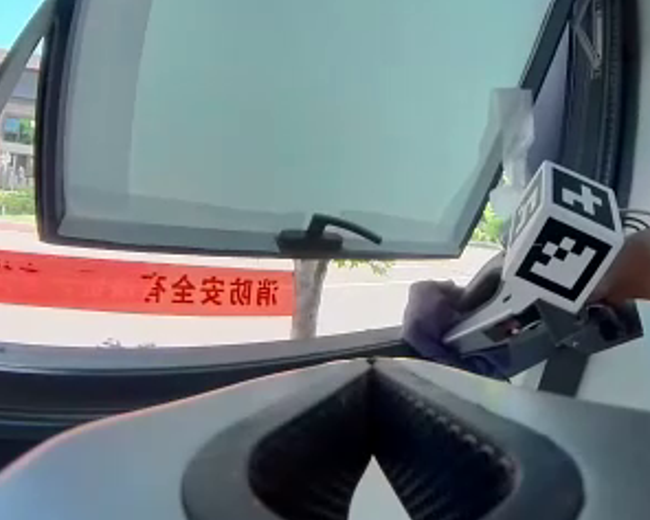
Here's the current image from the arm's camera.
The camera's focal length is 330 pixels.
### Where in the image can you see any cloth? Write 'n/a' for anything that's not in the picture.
(433, 310)

